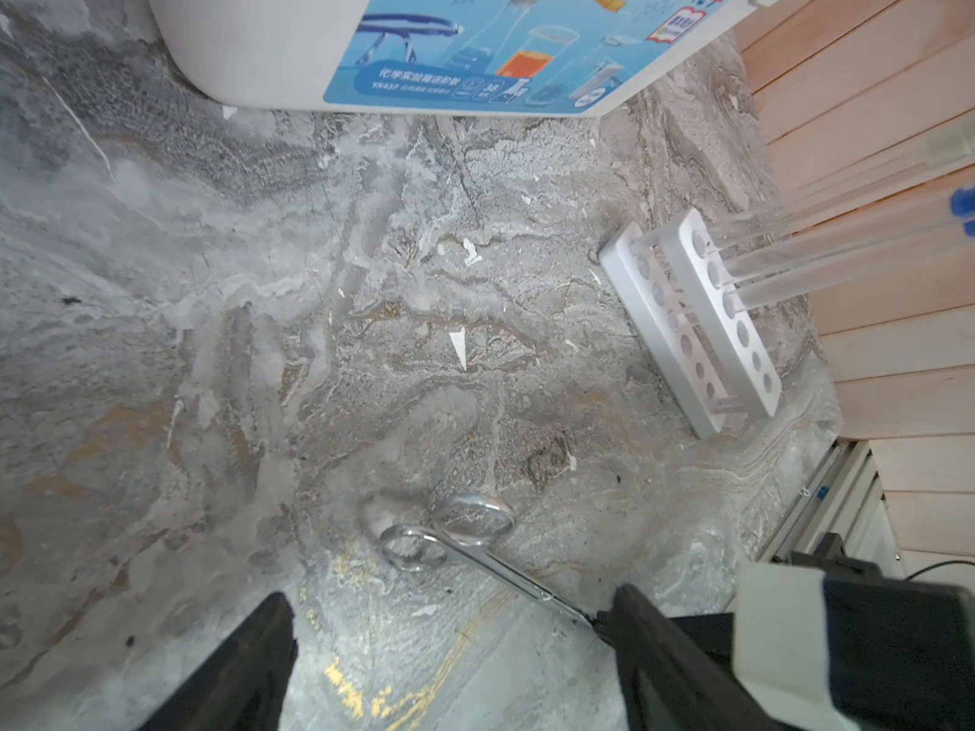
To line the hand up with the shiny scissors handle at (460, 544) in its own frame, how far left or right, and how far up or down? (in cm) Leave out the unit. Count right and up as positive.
(1, -6)
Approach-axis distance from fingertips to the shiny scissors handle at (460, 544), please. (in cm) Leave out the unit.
7
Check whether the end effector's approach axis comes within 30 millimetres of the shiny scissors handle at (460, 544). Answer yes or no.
No
